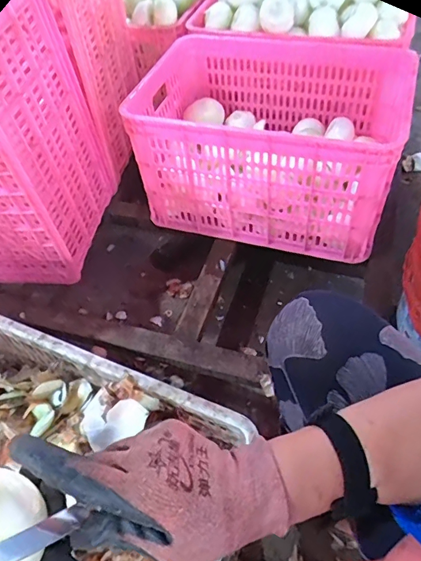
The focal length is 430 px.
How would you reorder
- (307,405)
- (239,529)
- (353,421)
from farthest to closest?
(307,405)
(353,421)
(239,529)

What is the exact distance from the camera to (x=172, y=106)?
97.5cm

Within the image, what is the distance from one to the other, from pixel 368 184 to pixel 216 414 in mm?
498

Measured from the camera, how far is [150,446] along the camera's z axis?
0.940ft

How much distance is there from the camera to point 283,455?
32.1 centimetres

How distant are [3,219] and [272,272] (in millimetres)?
607

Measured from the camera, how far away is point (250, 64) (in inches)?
38.62

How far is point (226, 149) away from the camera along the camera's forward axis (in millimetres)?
789

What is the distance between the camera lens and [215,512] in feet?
0.89

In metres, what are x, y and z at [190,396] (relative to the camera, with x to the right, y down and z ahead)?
(-0.026, 0.158, 0.582)

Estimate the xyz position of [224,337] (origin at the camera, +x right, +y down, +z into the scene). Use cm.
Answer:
(3.5, 14.0, 104.6)

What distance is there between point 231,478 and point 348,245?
28.06 inches

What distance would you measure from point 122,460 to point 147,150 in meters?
0.68

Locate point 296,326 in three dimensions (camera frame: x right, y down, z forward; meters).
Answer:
(0.084, 0.045, 0.415)

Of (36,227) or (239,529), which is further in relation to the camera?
(36,227)

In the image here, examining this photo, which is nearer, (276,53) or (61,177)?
(61,177)

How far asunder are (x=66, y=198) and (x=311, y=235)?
505 mm

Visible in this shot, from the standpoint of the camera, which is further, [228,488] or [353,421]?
[353,421]

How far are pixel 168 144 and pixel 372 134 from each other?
1.939ft

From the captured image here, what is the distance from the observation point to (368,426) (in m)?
0.32

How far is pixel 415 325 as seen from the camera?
0.74m

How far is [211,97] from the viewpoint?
1.07 meters

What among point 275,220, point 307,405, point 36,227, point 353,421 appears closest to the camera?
point 353,421
